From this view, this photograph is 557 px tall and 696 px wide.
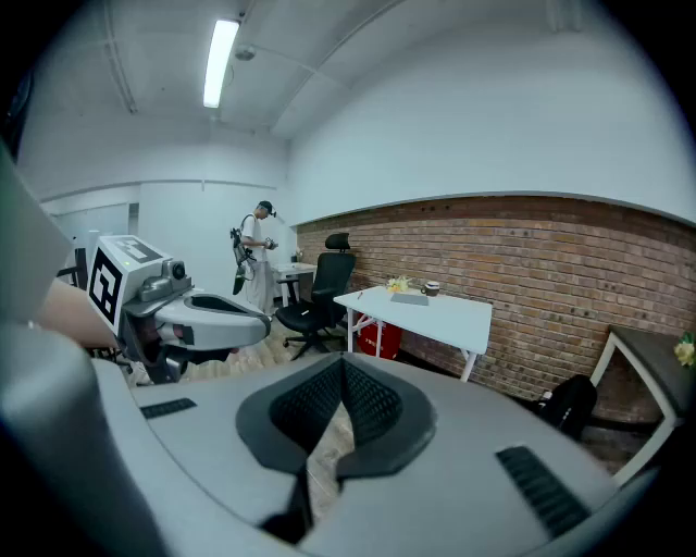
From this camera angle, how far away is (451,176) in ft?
2.916

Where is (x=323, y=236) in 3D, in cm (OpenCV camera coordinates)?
(-31.9, -54.1, 230.8)

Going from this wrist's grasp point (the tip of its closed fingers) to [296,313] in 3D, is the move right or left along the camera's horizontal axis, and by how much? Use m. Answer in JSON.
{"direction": "left", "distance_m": 0.445}

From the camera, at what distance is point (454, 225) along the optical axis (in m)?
1.044

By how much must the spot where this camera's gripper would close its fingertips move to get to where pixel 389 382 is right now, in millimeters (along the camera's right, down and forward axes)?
(28, -2, -38)

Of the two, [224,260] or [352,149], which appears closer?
[352,149]

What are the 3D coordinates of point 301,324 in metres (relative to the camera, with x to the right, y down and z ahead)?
(-0.354, 0.404, 1.268)

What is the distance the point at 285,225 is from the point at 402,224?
2.256 meters

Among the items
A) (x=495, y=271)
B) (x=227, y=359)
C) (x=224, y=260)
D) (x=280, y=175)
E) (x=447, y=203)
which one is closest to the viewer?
(x=495, y=271)

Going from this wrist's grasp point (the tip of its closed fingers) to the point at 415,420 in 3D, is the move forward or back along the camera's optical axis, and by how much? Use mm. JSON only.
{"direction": "back", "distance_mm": 63}

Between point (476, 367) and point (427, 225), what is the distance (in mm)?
1166

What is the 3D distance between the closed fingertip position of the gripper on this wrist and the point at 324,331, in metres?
1.765

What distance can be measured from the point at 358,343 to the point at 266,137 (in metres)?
3.630

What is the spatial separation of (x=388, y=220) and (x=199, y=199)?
2.695m

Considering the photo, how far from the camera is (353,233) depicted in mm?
1839

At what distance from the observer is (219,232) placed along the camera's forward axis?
2148mm

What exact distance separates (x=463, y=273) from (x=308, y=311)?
4.367 ft

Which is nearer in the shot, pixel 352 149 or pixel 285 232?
pixel 352 149

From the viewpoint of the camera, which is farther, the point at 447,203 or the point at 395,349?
the point at 395,349

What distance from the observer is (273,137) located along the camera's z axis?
2378 mm

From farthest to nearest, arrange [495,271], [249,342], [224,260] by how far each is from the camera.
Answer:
1. [224,260]
2. [495,271]
3. [249,342]

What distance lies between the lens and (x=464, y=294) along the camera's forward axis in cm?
102.9

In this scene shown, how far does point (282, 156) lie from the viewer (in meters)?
2.577

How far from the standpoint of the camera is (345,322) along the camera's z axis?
1.994 meters

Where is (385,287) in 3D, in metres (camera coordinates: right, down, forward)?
(0.306, 0.103, 1.247)

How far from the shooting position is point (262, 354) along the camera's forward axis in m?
1.507

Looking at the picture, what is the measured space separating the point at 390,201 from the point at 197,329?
1.431 m
